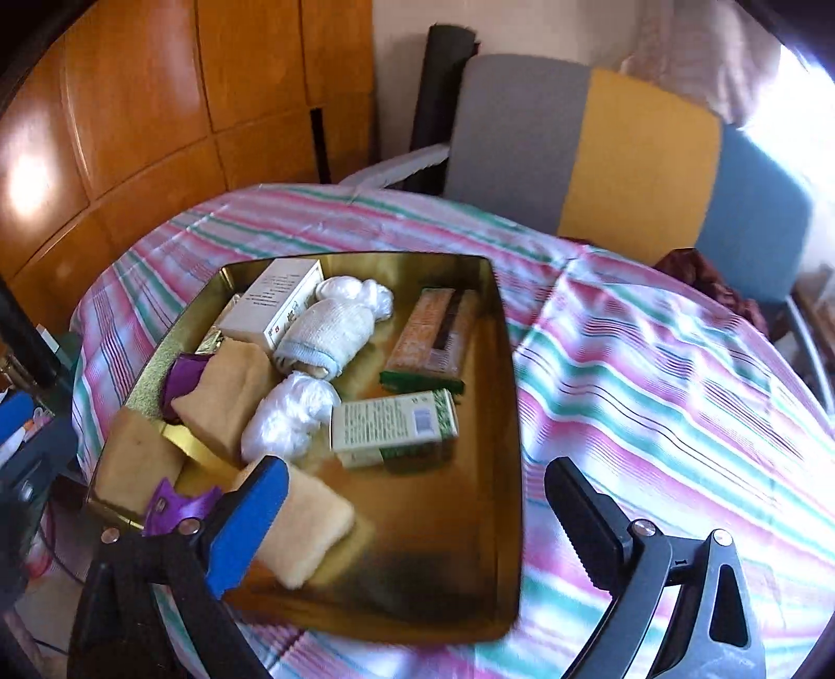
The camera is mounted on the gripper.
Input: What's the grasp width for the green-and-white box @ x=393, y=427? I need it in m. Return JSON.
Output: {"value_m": 0.035}
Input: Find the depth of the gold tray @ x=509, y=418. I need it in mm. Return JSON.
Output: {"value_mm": 175}
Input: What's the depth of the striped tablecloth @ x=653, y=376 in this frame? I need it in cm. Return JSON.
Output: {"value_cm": 24.1}
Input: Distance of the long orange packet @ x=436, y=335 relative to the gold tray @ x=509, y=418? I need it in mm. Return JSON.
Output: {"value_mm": 85}
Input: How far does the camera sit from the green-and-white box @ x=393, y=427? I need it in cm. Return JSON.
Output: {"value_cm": 17.5}
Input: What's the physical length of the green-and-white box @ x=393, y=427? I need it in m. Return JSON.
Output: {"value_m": 0.072}
